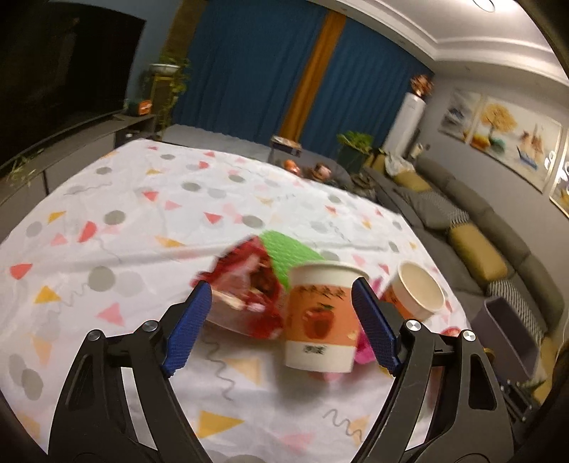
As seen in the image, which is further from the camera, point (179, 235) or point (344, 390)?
point (179, 235)

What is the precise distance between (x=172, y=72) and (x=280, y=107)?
5.432 ft

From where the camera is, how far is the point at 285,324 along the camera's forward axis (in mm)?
158

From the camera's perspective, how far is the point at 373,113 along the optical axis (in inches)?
111.17

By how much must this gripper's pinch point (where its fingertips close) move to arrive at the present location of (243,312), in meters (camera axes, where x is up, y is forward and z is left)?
(-0.023, 0.007, 0.026)

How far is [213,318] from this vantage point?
140 mm

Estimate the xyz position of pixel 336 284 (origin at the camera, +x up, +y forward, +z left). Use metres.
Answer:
(-0.042, 0.149, -0.039)

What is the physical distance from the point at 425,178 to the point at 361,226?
257.0cm

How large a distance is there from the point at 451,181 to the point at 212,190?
102.44 inches

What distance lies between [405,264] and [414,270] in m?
0.02

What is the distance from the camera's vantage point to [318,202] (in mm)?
452

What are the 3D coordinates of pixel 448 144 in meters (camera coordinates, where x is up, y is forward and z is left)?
(1.114, 2.116, -2.245)

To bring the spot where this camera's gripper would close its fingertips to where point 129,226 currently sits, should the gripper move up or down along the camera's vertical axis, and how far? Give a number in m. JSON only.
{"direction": "up", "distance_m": 0.035}

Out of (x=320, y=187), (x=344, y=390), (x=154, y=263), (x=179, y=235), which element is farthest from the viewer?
(x=320, y=187)

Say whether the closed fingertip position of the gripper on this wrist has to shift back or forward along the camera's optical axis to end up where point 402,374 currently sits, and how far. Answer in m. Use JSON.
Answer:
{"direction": "back", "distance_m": 0.082}

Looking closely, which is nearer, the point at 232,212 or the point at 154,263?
the point at 154,263

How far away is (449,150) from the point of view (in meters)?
2.10

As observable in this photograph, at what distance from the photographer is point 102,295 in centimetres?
14.0

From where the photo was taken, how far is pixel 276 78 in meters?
2.50

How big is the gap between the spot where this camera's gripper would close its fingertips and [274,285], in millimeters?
25

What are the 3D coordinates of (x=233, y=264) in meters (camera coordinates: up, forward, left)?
(-0.026, 0.146, 0.034)

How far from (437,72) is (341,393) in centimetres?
422.1

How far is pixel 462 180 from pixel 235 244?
9.138 ft

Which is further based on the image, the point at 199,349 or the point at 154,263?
the point at 154,263

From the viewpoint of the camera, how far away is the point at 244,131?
2920mm

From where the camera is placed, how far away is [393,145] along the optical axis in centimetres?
282.8

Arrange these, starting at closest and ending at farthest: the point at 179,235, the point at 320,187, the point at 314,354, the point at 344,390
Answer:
the point at 314,354
the point at 344,390
the point at 179,235
the point at 320,187
